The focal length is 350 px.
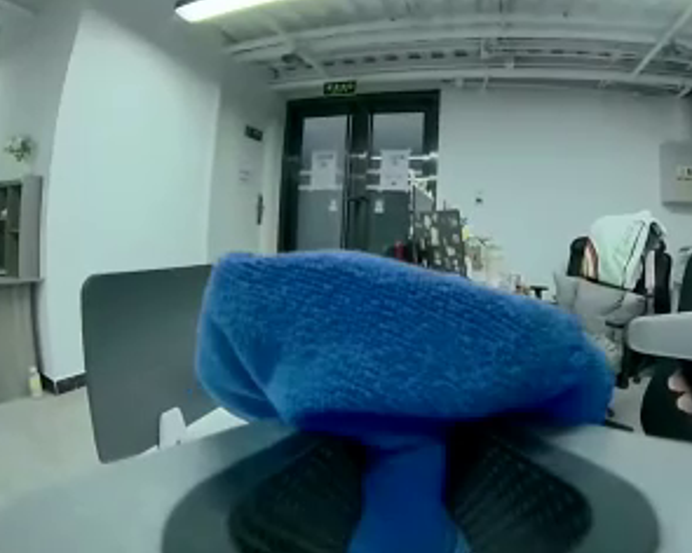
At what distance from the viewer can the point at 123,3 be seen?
1876 mm

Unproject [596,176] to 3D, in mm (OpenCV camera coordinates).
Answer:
(2480, -953, 2912)

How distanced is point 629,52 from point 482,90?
1532 millimetres

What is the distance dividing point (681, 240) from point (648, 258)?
7.050ft

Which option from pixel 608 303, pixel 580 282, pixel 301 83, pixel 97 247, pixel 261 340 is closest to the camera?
pixel 261 340

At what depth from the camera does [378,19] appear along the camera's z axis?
94.72 inches

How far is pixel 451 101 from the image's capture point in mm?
3409

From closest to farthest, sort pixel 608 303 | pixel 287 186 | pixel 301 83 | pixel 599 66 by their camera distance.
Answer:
pixel 608 303, pixel 599 66, pixel 301 83, pixel 287 186

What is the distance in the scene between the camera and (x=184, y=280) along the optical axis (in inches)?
18.99

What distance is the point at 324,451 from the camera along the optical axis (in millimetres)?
82

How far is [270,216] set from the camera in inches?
158.83

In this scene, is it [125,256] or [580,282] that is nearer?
[580,282]

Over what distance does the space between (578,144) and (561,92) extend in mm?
585

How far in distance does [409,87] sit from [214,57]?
206.6cm

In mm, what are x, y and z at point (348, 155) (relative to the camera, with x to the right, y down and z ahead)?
(10, -1388, 3936)

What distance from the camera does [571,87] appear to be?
289.4 cm

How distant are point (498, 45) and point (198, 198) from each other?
3.014 m

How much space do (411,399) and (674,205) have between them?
4.175m

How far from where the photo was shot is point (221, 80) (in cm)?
295.3

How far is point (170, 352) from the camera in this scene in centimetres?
47.2

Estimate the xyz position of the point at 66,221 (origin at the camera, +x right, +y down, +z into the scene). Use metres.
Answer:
(-1.740, -0.295, 1.936)

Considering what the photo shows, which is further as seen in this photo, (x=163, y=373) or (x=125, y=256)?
(x=125, y=256)

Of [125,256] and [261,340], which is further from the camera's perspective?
[125,256]
